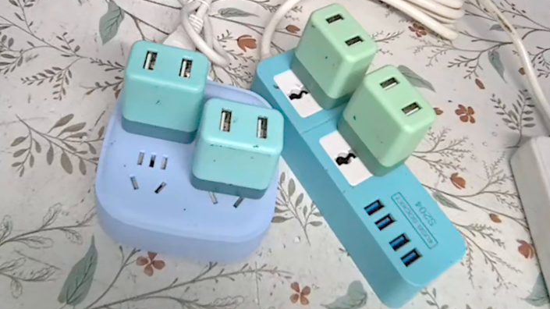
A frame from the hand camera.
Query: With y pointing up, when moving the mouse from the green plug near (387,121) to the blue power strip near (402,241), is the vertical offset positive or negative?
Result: Negative.
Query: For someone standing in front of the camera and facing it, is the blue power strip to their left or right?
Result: Left.
